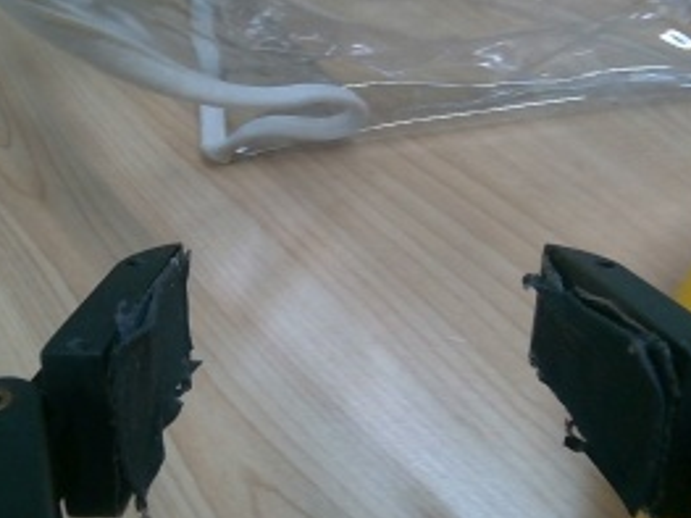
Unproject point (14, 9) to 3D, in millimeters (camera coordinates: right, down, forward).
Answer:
(-72, -55, 119)

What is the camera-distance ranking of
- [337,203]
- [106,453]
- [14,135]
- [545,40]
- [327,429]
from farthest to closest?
[545,40] → [14,135] → [337,203] → [327,429] → [106,453]

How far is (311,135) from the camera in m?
0.222

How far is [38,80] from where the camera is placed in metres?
0.262

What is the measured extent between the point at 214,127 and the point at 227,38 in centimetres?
6.7

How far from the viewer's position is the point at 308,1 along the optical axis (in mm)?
290

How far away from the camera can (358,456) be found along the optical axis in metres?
0.161

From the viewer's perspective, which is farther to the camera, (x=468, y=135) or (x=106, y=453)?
(x=468, y=135)

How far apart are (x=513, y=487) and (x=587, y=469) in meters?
0.021

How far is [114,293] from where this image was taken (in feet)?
0.263

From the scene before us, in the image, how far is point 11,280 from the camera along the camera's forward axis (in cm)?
19.6

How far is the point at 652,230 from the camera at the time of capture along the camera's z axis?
0.678ft

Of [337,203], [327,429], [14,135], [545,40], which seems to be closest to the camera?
[327,429]

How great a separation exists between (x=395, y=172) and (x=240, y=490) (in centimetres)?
12.8

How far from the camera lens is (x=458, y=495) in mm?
155

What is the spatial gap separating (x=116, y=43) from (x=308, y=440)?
0.387 ft

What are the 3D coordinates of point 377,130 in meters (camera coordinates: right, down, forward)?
(0.013, -0.053, 0.237)

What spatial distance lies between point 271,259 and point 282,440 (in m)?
0.064

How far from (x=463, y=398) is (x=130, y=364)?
120 millimetres

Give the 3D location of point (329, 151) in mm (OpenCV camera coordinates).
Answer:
(-7, -44, 231)

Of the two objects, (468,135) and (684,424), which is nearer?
(684,424)

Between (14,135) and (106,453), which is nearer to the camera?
(106,453)

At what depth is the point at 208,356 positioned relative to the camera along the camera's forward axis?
0.587 ft
